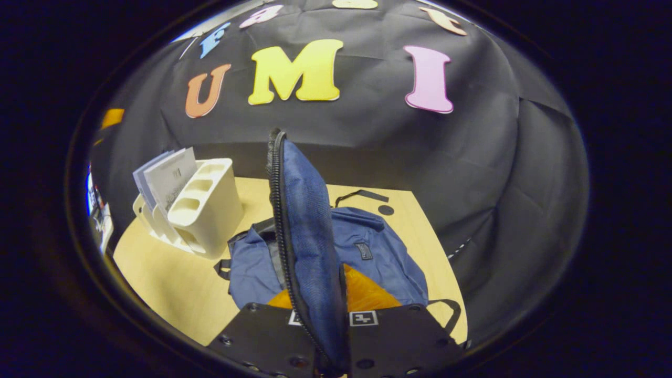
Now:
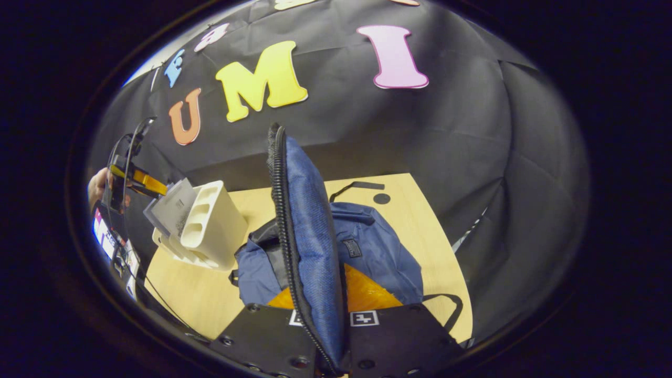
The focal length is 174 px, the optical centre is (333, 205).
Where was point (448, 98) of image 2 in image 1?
[464, 128]
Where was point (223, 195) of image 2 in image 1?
[228, 175]
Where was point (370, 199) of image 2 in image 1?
[375, 208]
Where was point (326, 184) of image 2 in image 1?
[331, 188]
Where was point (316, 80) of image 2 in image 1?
[351, 84]
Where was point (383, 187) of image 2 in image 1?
[387, 199]
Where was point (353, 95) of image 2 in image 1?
[382, 107]
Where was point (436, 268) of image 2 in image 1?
[435, 277]
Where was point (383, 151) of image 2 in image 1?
[394, 166]
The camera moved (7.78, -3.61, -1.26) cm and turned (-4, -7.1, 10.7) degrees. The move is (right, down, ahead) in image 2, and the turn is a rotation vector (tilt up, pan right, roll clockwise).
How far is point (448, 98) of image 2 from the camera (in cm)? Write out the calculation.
Same point in image 1: (464, 128)
Lens distortion: too large to triangulate
Depth by eye ≈ 35.7 cm
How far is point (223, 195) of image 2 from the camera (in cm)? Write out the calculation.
Same point in image 1: (228, 175)
Lens distortion: too large to triangulate
Depth by eye ≈ 43.0 cm
